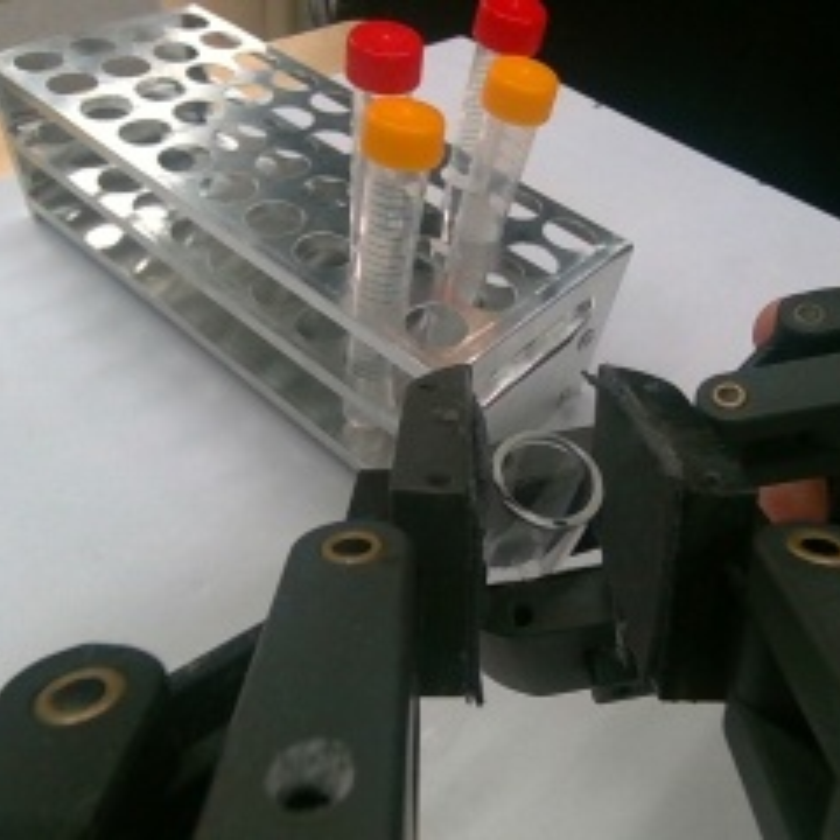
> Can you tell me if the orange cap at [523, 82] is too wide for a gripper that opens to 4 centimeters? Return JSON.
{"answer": false}
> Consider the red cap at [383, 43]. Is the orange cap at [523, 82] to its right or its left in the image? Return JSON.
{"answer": "right"}
